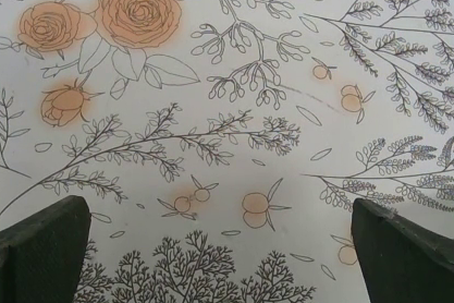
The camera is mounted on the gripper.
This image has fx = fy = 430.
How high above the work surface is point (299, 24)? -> Its height is 0.0 inches.
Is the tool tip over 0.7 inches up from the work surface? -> yes
